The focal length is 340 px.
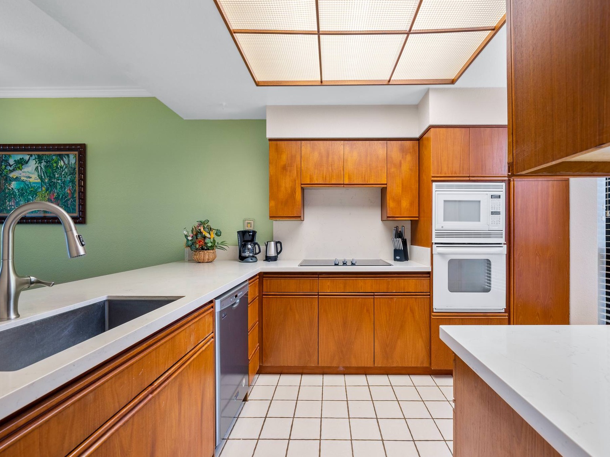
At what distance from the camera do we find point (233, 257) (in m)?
3.49

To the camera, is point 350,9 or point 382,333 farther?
point 382,333

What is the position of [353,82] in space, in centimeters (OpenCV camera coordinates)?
(37, -114, 263)

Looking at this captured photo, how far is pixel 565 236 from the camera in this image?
9.00 ft

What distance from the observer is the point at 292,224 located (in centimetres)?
347

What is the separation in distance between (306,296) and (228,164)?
1.62m

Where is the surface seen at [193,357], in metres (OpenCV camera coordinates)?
(-0.49, 0.57, 1.48)

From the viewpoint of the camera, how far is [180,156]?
352cm

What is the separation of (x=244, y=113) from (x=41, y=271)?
267 centimetres

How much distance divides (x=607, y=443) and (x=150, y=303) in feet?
5.05

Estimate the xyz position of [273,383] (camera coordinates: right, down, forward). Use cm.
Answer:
(-25, 124, 270)

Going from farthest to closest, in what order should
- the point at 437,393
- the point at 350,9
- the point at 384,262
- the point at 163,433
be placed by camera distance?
1. the point at 384,262
2. the point at 437,393
3. the point at 350,9
4. the point at 163,433

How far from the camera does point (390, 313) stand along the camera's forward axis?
9.33 ft

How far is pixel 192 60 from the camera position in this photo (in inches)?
89.1

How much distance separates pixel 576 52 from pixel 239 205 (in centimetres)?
317

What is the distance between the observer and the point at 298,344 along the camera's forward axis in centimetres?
284

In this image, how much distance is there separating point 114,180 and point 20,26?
4.77 feet

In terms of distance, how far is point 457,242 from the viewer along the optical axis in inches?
112

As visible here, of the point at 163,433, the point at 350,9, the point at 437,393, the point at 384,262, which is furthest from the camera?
the point at 384,262

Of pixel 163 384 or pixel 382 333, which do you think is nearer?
pixel 163 384

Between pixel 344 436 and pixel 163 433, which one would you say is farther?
pixel 344 436

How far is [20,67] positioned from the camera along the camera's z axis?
9.76 feet

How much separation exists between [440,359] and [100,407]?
8.56 ft
